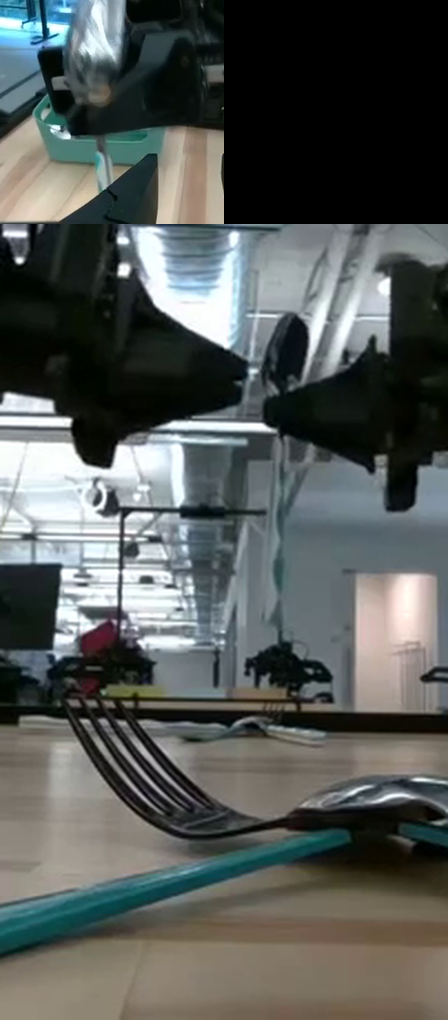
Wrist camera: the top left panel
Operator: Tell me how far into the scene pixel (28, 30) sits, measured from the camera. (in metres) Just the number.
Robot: 4.606
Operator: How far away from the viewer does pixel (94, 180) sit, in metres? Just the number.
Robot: 0.418
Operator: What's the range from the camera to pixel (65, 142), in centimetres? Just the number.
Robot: 43.7
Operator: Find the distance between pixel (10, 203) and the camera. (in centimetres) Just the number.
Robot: 38.5
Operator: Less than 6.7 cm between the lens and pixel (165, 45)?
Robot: No
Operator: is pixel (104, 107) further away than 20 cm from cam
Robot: No
